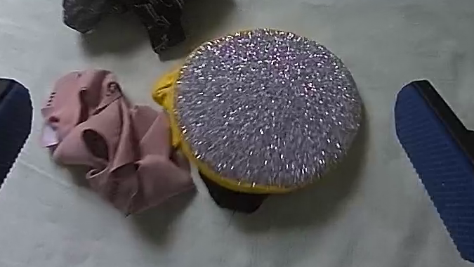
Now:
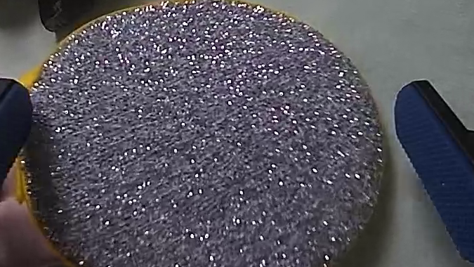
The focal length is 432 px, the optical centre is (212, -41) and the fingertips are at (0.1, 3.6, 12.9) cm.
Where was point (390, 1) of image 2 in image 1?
[363, 27]
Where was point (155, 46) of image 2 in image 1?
[240, 57]
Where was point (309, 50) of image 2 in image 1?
[319, 56]
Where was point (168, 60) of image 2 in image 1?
[248, 64]
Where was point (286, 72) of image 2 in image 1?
[310, 67]
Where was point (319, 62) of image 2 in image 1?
[325, 61]
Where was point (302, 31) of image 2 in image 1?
[315, 46]
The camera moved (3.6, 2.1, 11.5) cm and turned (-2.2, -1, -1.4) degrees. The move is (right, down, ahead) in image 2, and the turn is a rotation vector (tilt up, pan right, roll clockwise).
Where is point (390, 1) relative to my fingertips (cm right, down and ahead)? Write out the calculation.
Same point in image 1: (363, 27)
Lens distortion: too large to triangulate
Depth by eye ≈ 14.4 cm
Right of the camera ≈ 6.3 cm
Down from the camera ≈ 1.5 cm
From the fingertips = (right, down, depth) - fingertips = (6.3, 1.5, 14.4) - (0.1, 3.6, 12.9) = (6.2, -2.1, 1.5) cm
Between the fingers? no
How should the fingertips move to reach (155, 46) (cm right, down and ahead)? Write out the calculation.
Same point in image 1: (240, 57)
Lens distortion: small
Without the rotation = (240, 57) rotated by (2.2, 1, 1.4) degrees = (245, 41)
Disparity in x = 245 - 155 = 90 px
Pixels from centre = 245 - 212 = 33 px
Depth = (focal length × move right - pixels from centre × move ahead) / disparity = (432 × 3.6 - 33 × 11.5) / 90 = (1555.2 - 379.5) / 90 = 1175.7 / 90 = 13.1 cm
Right of the camera = (x - centre x) × depth / focal length = (155 - 212) × 13.1 / 432 = -1.7 cm
Down from the camera = (y - centre y) × depth / focal length = (46 - (-41)) × 13.1 / 432 = 2.6 cm
From the fingertips = (right, down, depth) - fingertips = (-1.7, 2.6, 13.1) - (0.1, 3.6, 12.9) = (-1.8, -1.0, 0.2) cm
Between the fingers? yes
